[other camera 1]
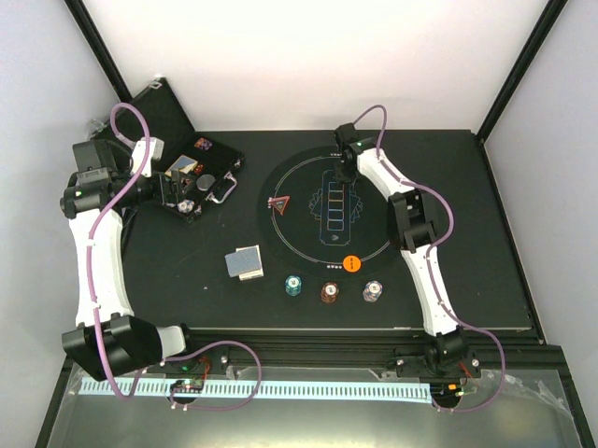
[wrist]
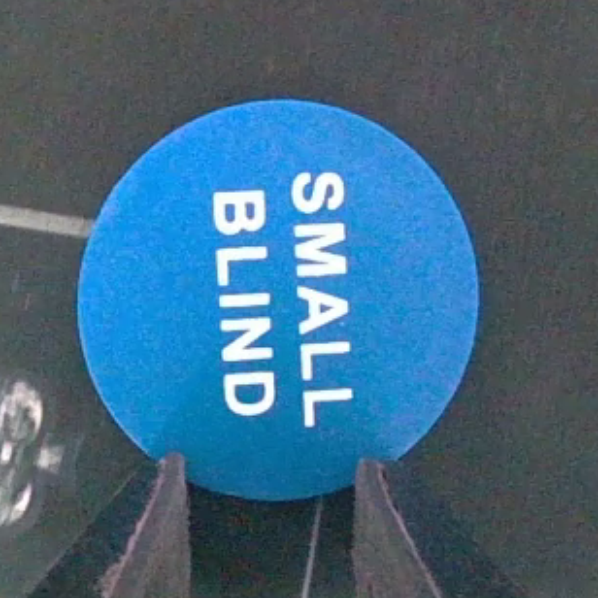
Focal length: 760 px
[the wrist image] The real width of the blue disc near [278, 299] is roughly 0.047 m.
